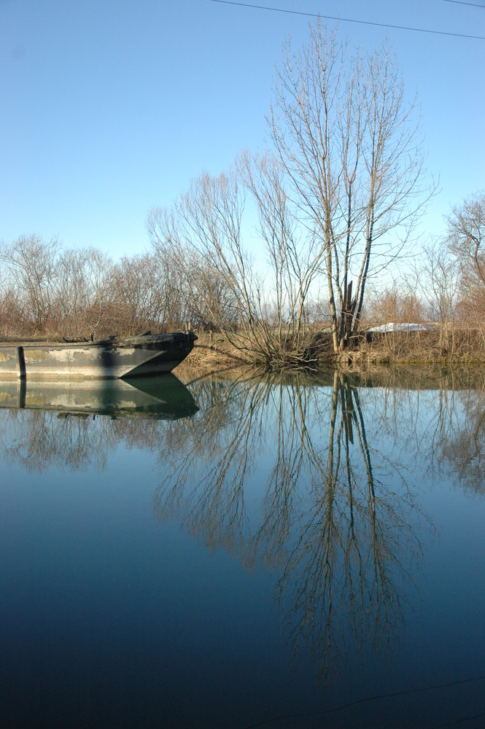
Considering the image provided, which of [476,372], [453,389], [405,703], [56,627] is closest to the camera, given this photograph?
[405,703]

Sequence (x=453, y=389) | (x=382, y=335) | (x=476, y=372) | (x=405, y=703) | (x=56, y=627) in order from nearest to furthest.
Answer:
(x=405, y=703)
(x=56, y=627)
(x=453, y=389)
(x=476, y=372)
(x=382, y=335)

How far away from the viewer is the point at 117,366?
16.6 m

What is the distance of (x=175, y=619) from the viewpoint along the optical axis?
302 centimetres

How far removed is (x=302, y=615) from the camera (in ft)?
9.95

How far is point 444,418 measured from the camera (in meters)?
9.11

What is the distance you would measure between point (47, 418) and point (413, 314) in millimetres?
14009

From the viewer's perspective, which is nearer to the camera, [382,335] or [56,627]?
[56,627]

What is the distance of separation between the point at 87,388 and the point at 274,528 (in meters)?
11.9

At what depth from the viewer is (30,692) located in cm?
247

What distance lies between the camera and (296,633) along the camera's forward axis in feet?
9.43

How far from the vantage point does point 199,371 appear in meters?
21.0

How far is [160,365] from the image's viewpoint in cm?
1750

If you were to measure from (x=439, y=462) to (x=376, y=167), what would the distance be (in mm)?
14677

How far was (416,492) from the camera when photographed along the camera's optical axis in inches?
205

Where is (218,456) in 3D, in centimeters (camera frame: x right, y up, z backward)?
(-28, -108, -677)

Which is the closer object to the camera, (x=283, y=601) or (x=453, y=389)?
(x=283, y=601)

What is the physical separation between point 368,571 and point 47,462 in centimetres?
440

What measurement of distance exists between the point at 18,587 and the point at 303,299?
1515 cm

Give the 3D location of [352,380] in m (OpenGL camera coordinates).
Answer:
(2.85, -0.42, -14.90)

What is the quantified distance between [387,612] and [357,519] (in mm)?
1410

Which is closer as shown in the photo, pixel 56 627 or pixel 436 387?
pixel 56 627

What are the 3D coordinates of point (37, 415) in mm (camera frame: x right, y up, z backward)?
(-3711, -918, -10438)
